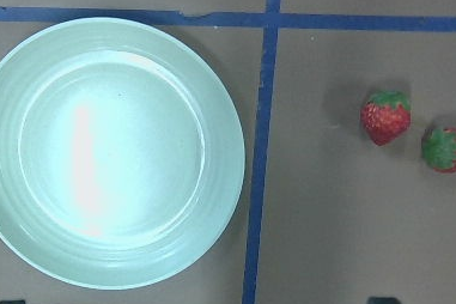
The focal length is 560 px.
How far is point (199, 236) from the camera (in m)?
0.413
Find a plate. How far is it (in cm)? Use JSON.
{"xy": [107, 144], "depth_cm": 41.1}
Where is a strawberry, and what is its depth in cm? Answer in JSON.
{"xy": [387, 117], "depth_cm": 37.2}
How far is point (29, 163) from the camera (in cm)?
41.7
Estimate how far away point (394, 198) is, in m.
0.415
